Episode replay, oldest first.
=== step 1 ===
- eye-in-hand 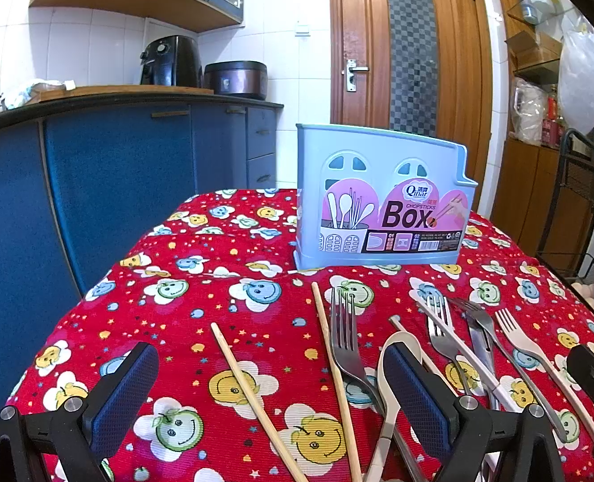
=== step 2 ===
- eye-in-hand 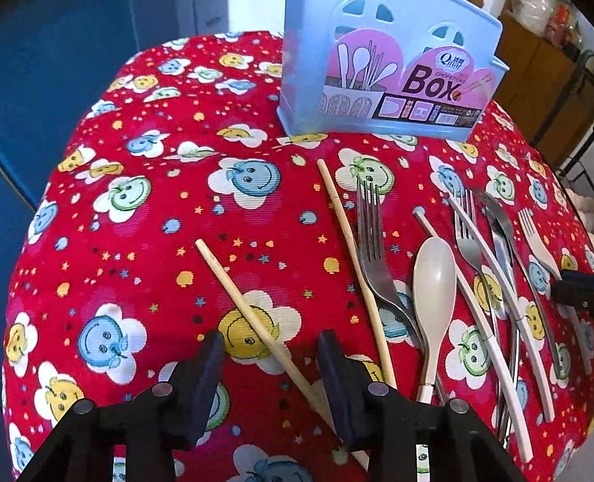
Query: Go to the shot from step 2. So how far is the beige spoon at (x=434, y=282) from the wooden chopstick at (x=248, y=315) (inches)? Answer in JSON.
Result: {"result_in": 3.8}
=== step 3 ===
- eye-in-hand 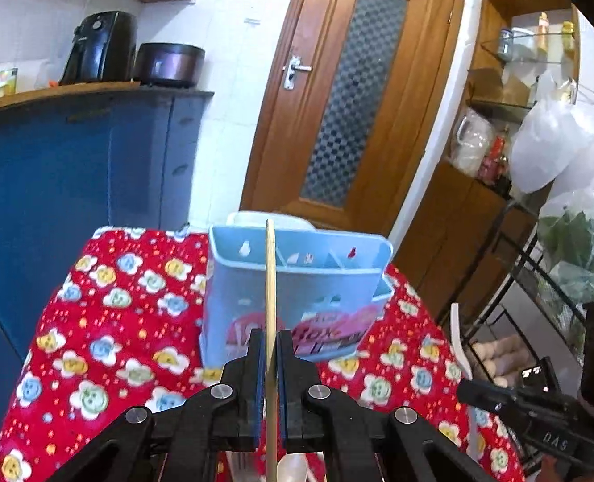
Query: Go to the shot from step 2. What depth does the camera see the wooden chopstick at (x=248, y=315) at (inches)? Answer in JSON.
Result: {"result_in": 4.7}
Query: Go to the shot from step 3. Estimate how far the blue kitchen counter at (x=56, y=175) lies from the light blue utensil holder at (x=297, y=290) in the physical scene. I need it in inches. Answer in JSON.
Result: {"result_in": 22.5}
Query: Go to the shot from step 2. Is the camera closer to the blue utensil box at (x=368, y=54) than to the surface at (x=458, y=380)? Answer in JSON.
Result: {"result": false}
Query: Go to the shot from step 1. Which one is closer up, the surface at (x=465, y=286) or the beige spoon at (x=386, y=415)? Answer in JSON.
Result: {"result": "beige spoon at (x=386, y=415)"}
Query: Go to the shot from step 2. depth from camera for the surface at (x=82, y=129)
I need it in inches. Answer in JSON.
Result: {"result_in": 7.7}
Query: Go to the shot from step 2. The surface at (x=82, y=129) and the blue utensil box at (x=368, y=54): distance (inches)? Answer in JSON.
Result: {"result_in": 10.3}
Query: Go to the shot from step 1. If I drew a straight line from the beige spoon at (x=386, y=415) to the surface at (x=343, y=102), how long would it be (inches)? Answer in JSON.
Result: {"result_in": 55.6}
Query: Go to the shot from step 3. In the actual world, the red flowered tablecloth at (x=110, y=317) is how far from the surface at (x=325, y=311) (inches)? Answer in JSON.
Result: {"result_in": 9.6}
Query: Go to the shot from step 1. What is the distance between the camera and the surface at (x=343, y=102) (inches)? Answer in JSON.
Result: {"result_in": 49.9}
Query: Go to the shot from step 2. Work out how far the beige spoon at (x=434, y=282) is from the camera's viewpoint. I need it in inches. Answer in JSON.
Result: {"result_in": 5.2}
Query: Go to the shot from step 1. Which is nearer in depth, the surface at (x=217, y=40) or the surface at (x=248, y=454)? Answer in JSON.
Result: {"result": "surface at (x=248, y=454)"}
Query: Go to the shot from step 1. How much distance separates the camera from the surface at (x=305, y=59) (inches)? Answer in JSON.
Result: {"result_in": 48.6}
